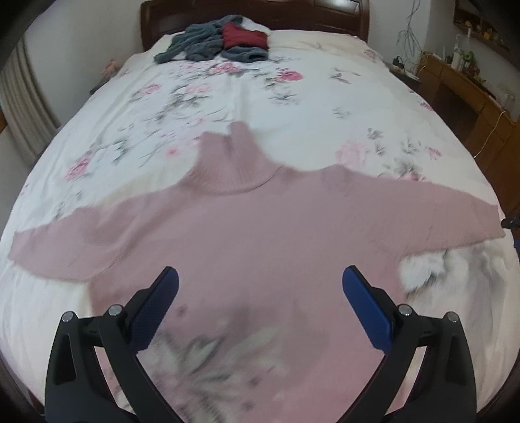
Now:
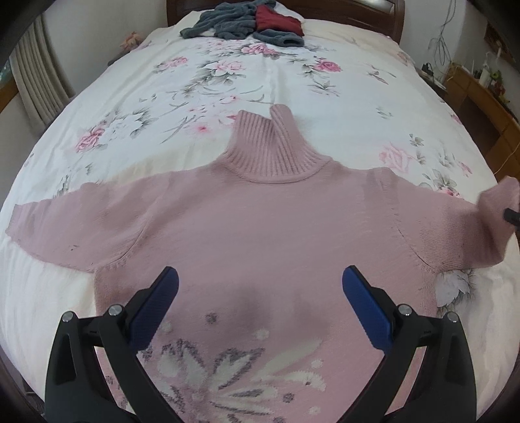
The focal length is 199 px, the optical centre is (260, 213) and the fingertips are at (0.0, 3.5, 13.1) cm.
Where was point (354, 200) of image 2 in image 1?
[307, 199]
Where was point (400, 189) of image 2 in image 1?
[355, 183]
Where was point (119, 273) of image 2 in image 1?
[109, 280]
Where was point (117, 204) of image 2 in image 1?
[105, 223]
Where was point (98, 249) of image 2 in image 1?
[91, 262]
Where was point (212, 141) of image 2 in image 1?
[180, 162]
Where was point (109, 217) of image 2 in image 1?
[98, 235]
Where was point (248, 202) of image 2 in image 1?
[211, 211]
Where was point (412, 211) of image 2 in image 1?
[369, 201]
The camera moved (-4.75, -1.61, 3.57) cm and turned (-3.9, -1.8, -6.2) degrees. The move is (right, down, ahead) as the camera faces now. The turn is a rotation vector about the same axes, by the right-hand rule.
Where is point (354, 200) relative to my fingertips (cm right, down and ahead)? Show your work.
Same point in image 1: (307, 199)
Lens distortion: too large to triangulate
Depth by eye: about 25.6 cm
Right of the camera: about 13.1 cm
Down from the camera: about -1.8 cm
From the fingertips = (right, down, depth) - fingertips = (13.1, -1.8, 25.6) - (0.0, 3.5, 13.1) = (13.1, -5.3, 12.5) cm
Between the fingers? no
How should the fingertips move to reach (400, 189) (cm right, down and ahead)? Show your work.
Same point in image 1: (355, 183)
Lens distortion: too large to triangulate
Depth by eye: about 25.8 cm
Right of the camera: about 22.2 cm
Down from the camera: about -3.8 cm
From the fingertips = (right, down, depth) - fingertips = (22.2, -3.8, 25.8) - (0.0, 3.5, 13.1) = (22.2, -7.3, 12.7) cm
Between the fingers? no
